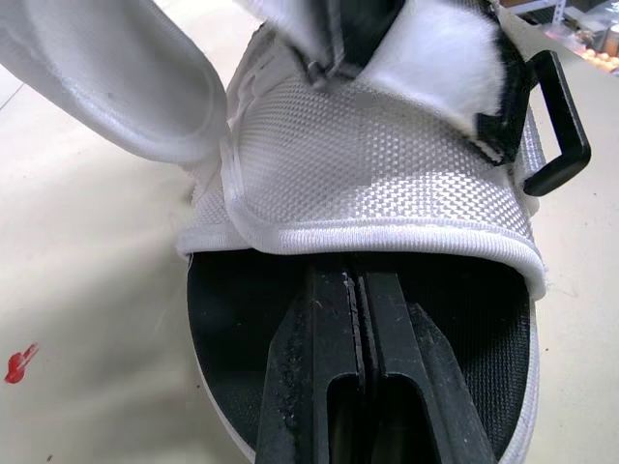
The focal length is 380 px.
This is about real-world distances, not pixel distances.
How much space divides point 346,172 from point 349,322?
0.031 m

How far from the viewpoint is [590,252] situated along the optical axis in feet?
0.430

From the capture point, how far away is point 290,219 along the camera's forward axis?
0.081 m

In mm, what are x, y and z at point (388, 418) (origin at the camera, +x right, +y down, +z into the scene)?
(12, 30, 61)

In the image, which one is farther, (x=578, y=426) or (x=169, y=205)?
(x=169, y=205)

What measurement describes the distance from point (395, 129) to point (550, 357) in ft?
0.280

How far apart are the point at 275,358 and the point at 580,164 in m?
0.071

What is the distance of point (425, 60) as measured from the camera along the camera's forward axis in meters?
0.072

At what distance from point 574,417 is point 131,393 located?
13.6cm

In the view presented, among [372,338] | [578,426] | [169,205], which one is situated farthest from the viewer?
[169,205]

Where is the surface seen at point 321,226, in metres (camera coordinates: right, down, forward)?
(0.002, -0.001, 0.077)

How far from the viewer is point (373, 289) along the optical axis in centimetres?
7.2

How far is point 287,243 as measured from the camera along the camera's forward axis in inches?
3.23

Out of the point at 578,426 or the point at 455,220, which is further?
the point at 578,426

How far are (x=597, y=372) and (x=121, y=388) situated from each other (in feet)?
0.493

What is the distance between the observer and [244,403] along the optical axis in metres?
0.096

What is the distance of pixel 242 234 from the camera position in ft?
0.309

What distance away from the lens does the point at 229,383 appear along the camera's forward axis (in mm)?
100

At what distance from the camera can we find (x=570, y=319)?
118 millimetres

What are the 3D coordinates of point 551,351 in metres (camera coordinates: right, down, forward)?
(0.071, 0.036, 0.113)

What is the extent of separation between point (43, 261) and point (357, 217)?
0.184 m

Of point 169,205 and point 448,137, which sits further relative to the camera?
point 169,205

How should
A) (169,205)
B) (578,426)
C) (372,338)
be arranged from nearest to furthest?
1. (372,338)
2. (578,426)
3. (169,205)
